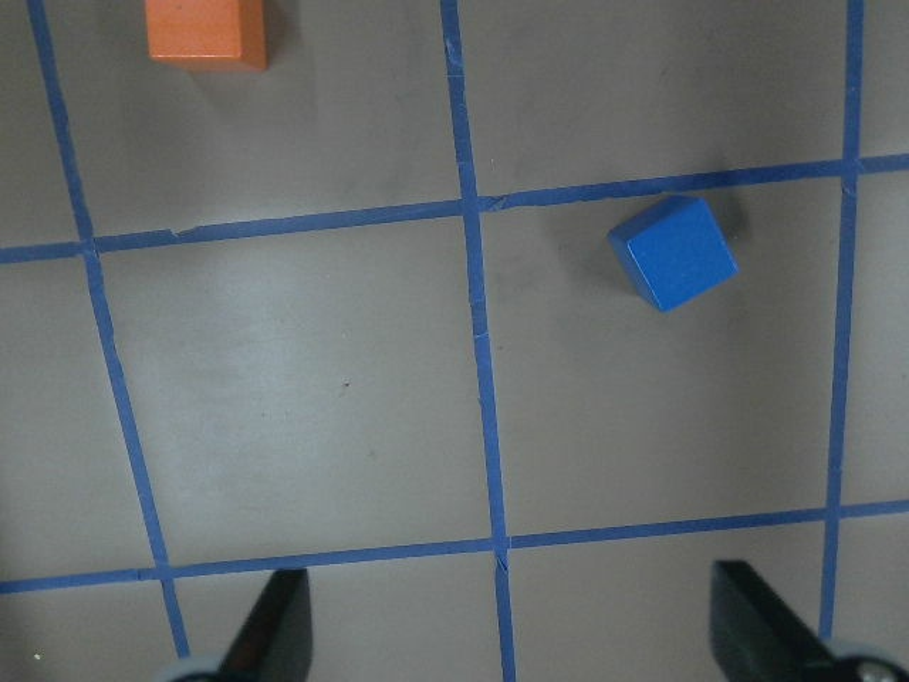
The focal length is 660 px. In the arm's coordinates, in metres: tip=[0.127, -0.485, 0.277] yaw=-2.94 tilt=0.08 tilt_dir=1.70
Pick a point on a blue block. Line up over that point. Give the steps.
Blue block: pixel (673, 255)
Going straight down, the gripper lands at: (478, 349)
Offset right in the image ≈ 0.110 m
Offset up in the image ≈ 0.062 m
Image right, in the arm's axes = (cos(yaw), sin(yaw)) = (cos(-2.94), sin(-2.94)) = (-0.980, -0.200)
Image up, in the arm's axes = (-sin(yaw), cos(yaw)) = (0.200, -0.980)
Move = offset right × image right + offset up × image up = 0.110 × (-0.980, -0.200) + 0.062 × (0.200, -0.980) = (-0.095, -0.083) m
Target = tip + move = (0.127, -0.485) + (-0.095, -0.083) = (0.032, -0.568) m
Distance to move = √((-0.095)² + (-0.083)²) = 0.126 m
Already lined up (within 0.02 m)? 0.126 ≥ 0.02, so no
